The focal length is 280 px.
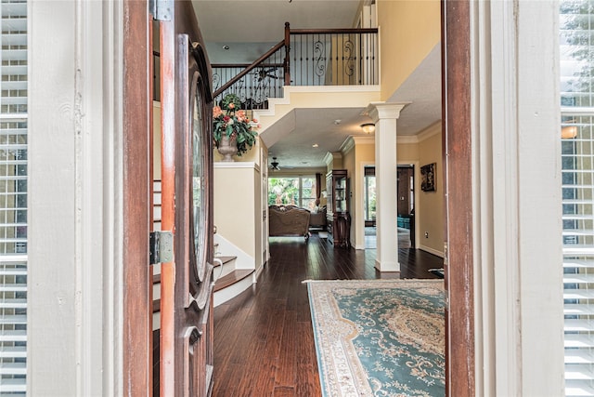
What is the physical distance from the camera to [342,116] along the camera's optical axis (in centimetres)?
495

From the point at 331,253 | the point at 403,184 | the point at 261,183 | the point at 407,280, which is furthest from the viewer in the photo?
the point at 403,184

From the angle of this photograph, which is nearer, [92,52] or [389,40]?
[92,52]

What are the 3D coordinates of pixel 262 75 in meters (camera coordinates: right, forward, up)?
(-0.64, 5.13, 2.24)

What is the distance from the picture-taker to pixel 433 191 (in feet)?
18.9

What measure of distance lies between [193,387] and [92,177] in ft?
2.94

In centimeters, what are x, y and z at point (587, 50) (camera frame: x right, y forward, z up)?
(65, 63, 33)

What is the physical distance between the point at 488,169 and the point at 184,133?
852 millimetres

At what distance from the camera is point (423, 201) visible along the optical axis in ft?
20.5

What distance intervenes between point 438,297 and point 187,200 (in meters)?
3.03

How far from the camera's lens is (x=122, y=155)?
2.20 ft

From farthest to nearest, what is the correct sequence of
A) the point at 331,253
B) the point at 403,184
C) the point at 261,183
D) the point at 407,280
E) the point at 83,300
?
the point at 403,184, the point at 331,253, the point at 261,183, the point at 407,280, the point at 83,300

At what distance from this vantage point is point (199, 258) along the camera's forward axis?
1.23 meters

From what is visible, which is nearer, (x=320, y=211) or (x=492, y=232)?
(x=492, y=232)

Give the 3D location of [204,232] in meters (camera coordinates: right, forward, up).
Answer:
(-0.45, 1.35, -0.17)

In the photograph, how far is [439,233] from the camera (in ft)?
18.1

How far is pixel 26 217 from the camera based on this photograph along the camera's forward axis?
613 mm

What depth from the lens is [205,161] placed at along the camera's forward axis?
56.5 inches

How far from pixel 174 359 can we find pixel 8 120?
75cm

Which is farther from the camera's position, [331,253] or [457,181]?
[331,253]

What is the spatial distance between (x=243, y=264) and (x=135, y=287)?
10.3 ft

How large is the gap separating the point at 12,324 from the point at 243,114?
3.39 meters

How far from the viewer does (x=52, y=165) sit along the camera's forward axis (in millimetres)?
587
